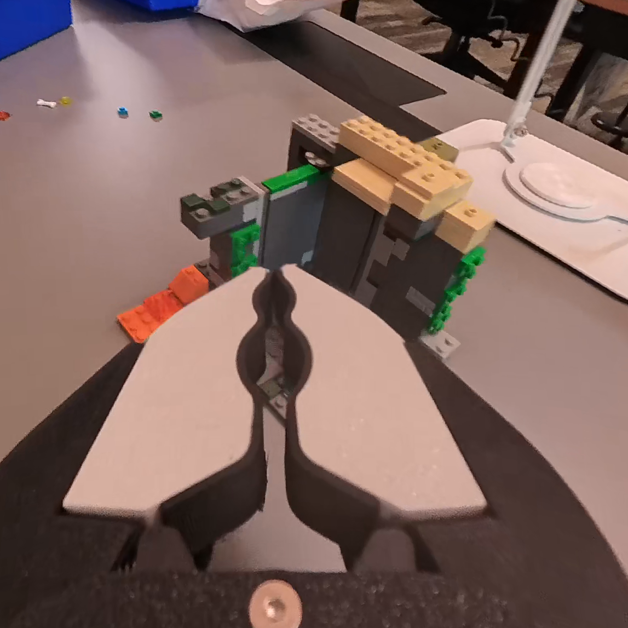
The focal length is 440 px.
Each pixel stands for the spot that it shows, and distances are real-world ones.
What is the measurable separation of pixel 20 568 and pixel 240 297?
6.8 cm

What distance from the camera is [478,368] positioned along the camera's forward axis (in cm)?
25.2

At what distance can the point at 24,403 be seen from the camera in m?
0.190

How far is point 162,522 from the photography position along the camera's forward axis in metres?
0.062

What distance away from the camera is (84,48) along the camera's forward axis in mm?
451

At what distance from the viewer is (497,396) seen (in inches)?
9.56

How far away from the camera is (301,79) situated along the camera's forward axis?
480 mm

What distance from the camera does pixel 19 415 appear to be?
0.610ft

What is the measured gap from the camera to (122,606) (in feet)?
0.160

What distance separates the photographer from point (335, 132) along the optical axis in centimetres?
22.5

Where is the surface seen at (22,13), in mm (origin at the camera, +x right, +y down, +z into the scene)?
(-294, -301, 406)

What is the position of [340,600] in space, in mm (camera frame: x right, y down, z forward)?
(2, 32, 52)

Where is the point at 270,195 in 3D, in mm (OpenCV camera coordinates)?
(-22, -56, 204)
